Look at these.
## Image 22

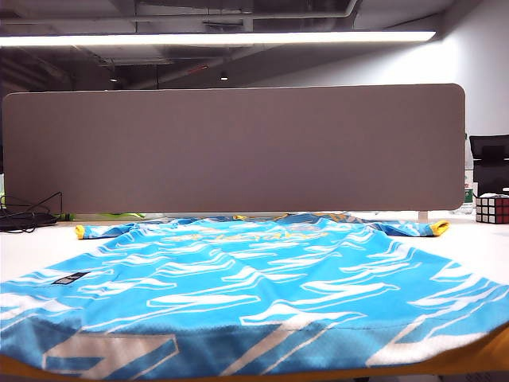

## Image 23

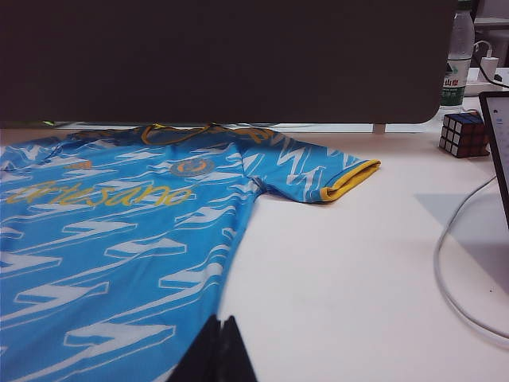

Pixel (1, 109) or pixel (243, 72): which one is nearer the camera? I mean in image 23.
Pixel (243, 72).

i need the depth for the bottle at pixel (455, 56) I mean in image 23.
73.9 cm.

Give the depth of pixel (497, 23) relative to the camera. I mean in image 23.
233.4 cm.

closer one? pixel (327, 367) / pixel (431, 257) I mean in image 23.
Pixel (327, 367).

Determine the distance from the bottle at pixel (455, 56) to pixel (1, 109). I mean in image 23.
99.2 cm.

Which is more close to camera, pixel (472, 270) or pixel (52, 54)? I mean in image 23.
Pixel (472, 270).

